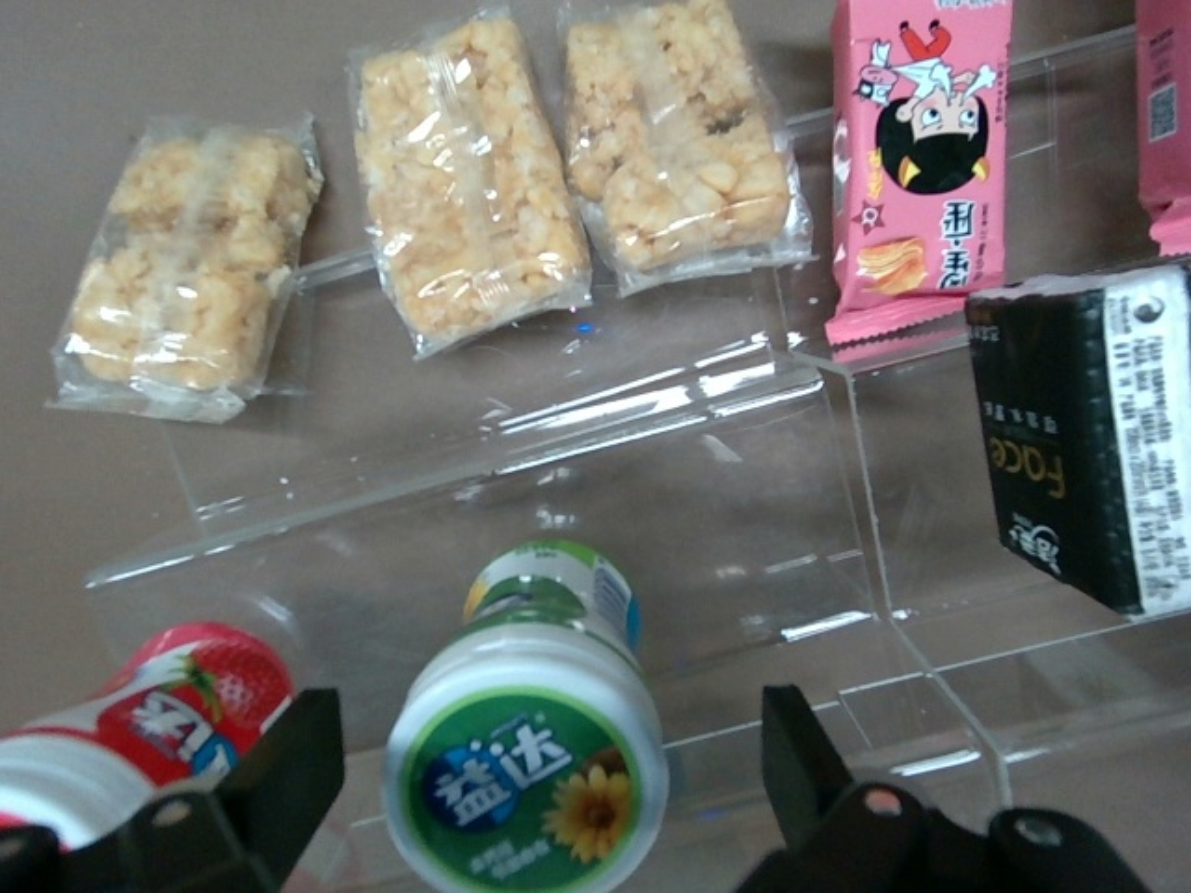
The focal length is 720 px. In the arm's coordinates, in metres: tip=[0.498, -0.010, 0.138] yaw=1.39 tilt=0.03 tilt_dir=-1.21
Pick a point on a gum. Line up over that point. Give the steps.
Gum: pixel (533, 745)
Spot straight below the gripper: (558, 693)
Gap right in the image ≈ -0.002 m
Gap up in the image ≈ 0.001 m
Image right, in the arm's axes = (cos(yaw), sin(yaw)) = (cos(1.39), sin(1.39)) = (0.180, 0.984)
Image up, in the arm's axes = (-sin(yaw), cos(yaw)) = (-0.984, 0.180)
Move = gap right × image right + gap up × image up = -0.002 × (0.180, 0.984) + 0.001 × (-0.984, 0.180) = (-0.001, -0.002) m
Target = tip + move = (0.498, -0.010) + (-0.001, -0.002) = (0.497, -0.012) m
Length of the move = √((-0.001)² + (-0.002)²) = 0.002 m
Already lined up (within 0.02 m)? 0.002 < 0.02, so yes
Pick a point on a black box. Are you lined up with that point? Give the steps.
Black box: pixel (1080, 438)
Spot straight below the gripper: (558, 693)
Gap right in the image ≈ 0.116 m
Gap up in the image ≈ 0.052 m
Image right, in the arm's axes = (cos(yaw), sin(yaw)) = (cos(1.39), sin(1.39)) = (0.180, 0.984)
Image up, in the arm's axes = (-sin(yaw), cos(yaw)) = (-0.984, 0.180)
Move = gap right × image right + gap up × image up = 0.116 × (0.180, 0.984) + 0.052 × (-0.984, 0.180) = (-0.030, 0.124) m
Target = tip + move = (0.498, -0.010) + (-0.030, 0.124) = (0.468, 0.114) m
Length of the move = √((-0.030)² + 0.124²) = 0.128 m
Lined up (within 0.02 m)? 0.128 ≥ 0.02, so no
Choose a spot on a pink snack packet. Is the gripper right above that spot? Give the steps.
Pink snack packet: pixel (912, 159)
Spot straight below the gripper: (558, 693)
Gap right in the image ≈ 0.104 m
Gap up in the image ≈ 0.128 m
Image right, in the arm's axes = (cos(yaw), sin(yaw)) = (cos(1.39), sin(1.39)) = (0.180, 0.984)
Image up, in the arm's axes = (-sin(yaw), cos(yaw)) = (-0.984, 0.180)
Move = gap right × image right + gap up × image up = 0.104 × (0.180, 0.984) + 0.128 × (-0.984, 0.180) = (-0.107, 0.125) m
Target = tip + move = (0.498, -0.010) + (-0.107, 0.125) = (0.391, 0.115) m
Length of the move = √((-0.107)² + 0.125²) = 0.165 m
Lined up (within 0.02 m)? 0.165 ≥ 0.02, so no
